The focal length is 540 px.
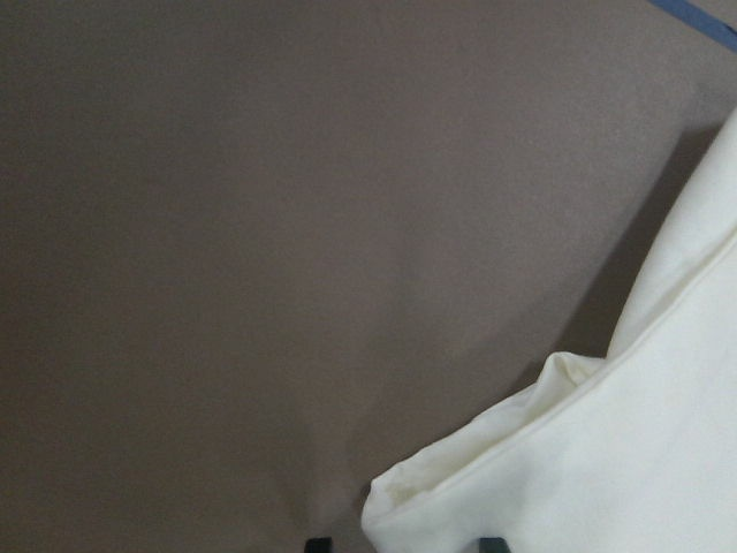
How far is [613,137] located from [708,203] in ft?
0.14

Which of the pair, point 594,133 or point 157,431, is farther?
point 594,133

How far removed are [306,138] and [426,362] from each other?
0.09 metres

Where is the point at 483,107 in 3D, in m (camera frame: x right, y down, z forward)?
(0.043, -0.065, 0.201)

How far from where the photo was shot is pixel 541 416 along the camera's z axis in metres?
0.17

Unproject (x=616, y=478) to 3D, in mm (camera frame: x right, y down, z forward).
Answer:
(83, 67, 180)

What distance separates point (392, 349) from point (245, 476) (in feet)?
0.20

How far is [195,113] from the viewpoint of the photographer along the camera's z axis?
0.604 feet

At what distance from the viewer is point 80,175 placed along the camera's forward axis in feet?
0.57

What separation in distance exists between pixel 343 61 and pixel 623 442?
16.6 cm

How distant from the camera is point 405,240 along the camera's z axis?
0.19 meters

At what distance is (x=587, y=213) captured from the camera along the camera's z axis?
0.661 ft

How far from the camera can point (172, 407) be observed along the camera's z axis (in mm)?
169

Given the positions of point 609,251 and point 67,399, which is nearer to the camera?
point 67,399

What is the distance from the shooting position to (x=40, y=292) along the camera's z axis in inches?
6.62

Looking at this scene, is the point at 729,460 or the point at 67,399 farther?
the point at 729,460

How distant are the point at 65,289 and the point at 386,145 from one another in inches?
4.62

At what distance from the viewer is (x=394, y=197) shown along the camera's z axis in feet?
0.63

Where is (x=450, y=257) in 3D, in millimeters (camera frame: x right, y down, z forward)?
(29, -8, 191)

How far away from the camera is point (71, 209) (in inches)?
6.82
